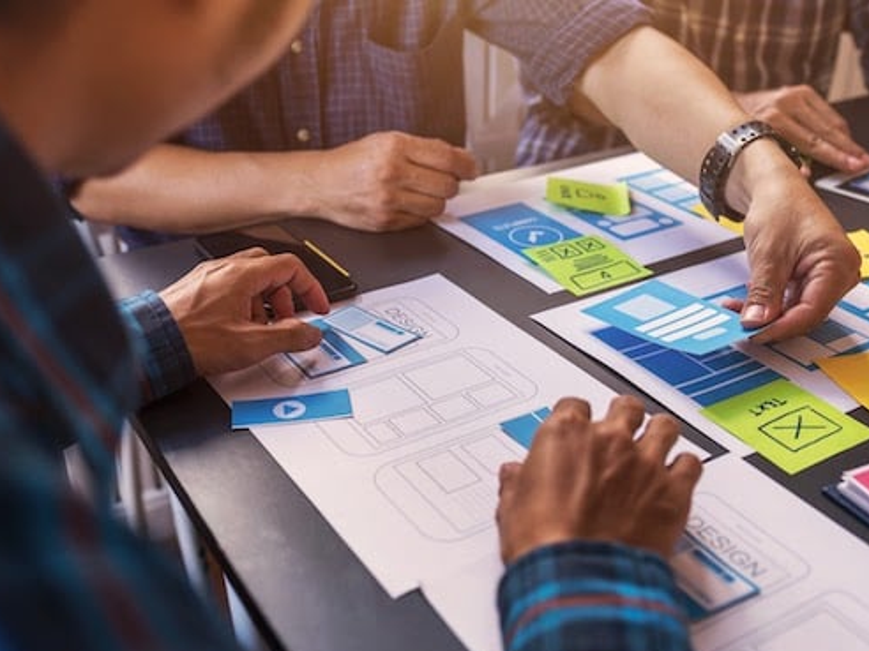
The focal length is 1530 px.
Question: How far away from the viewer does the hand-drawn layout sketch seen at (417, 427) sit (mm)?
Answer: 930 mm

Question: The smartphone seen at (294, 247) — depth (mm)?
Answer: 1151 mm

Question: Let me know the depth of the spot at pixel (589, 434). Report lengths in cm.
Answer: 84.2 cm

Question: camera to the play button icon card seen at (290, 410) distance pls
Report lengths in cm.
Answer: 95.0 cm

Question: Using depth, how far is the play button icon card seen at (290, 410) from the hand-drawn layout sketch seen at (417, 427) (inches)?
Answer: 3.3 in

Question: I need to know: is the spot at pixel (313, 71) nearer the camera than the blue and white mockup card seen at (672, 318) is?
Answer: No

